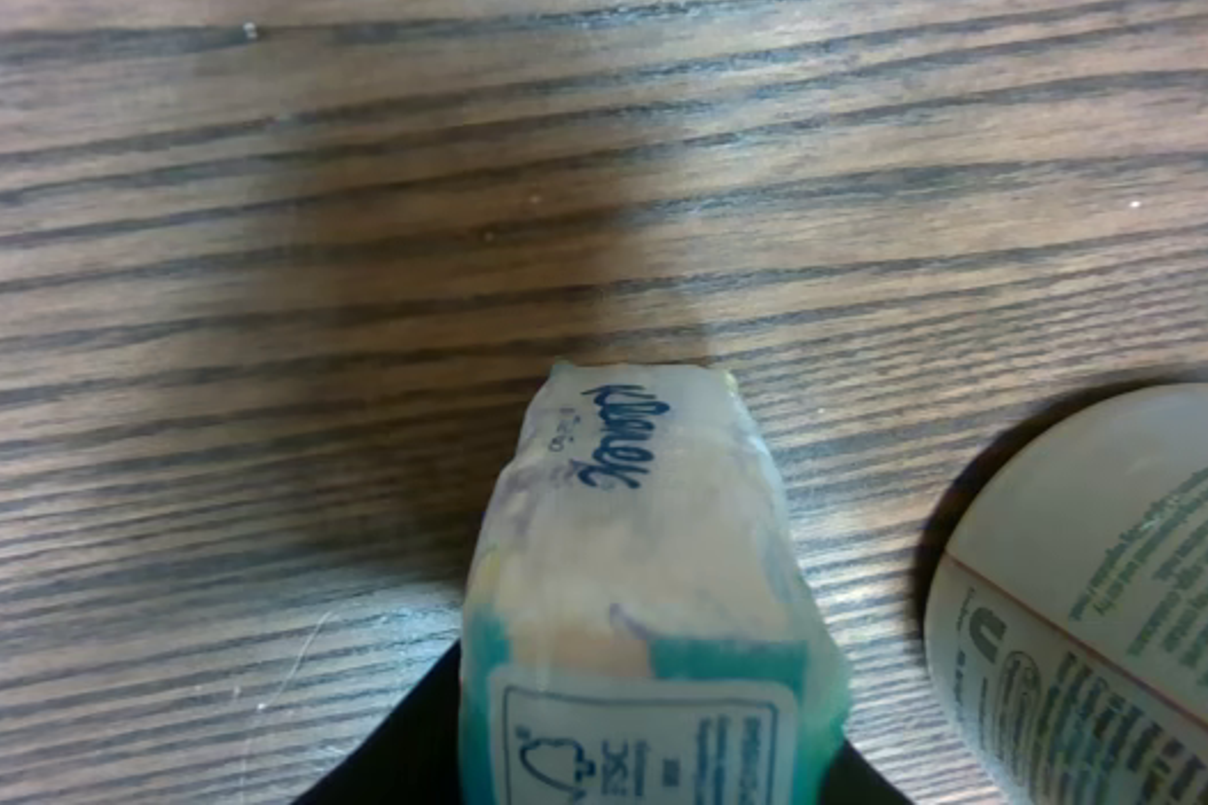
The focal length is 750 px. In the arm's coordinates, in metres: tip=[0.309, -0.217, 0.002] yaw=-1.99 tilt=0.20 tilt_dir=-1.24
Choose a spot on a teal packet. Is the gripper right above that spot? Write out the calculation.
Teal packet: at (659, 677)
Where the gripper would land: (594, 608)
Gap right in the image ≈ 0.000 m
Gap up in the image ≈ 0.025 m (measured in the arm's xy plane; from this camera angle, the point appears below the landing spot)
Image right, in the arm's axes = (cos(yaw), sin(yaw)) = (cos(-1.99), sin(-1.99)) = (-0.407, -0.913)
Image up, in the arm's axes = (-sin(yaw), cos(yaw)) = (0.913, -0.407)
Move = gap right × image right + gap up × image up = 0.000 × (-0.407, -0.913) + 0.025 × (0.913, -0.407) = (0.023, -0.010) m
New position = tip + move = (0.309, -0.217) + (0.023, -0.010) = (0.332, -0.227) m
Length of the move = √(0.023² + (-0.010)²) = 0.025 m
Lined up (within 0.02 m)? 0.025 ≥ 0.02, so no
